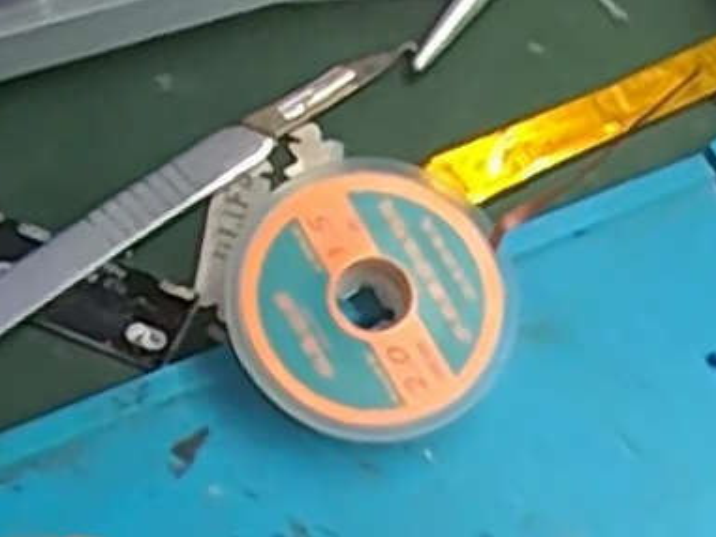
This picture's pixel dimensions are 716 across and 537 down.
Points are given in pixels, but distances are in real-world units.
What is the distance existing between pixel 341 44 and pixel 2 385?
0.089m

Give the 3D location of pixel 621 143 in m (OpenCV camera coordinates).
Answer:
(0.049, -0.023, 0.246)

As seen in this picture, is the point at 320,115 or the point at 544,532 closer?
the point at 544,532

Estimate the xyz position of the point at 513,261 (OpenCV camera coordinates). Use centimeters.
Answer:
(2.7, -0.1, 22.9)

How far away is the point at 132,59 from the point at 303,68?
3.2 centimetres

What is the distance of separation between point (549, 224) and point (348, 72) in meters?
0.048

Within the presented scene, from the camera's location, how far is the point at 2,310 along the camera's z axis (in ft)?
0.719

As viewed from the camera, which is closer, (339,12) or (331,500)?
(331,500)

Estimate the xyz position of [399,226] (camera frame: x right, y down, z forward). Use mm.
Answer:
(7, -7, 215)

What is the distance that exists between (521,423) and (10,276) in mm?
88

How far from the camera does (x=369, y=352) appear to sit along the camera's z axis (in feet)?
0.681

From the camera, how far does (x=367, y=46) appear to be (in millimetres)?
249

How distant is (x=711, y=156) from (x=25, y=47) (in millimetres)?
124

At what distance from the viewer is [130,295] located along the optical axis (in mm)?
224

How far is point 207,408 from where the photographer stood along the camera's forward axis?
214 millimetres

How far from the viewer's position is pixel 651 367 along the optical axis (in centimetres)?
22.3

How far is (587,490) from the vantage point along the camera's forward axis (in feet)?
0.695

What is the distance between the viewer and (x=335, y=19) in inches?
9.88

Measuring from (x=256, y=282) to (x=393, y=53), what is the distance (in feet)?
0.208

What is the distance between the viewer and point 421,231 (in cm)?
21.5

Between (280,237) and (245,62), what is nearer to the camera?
(280,237)
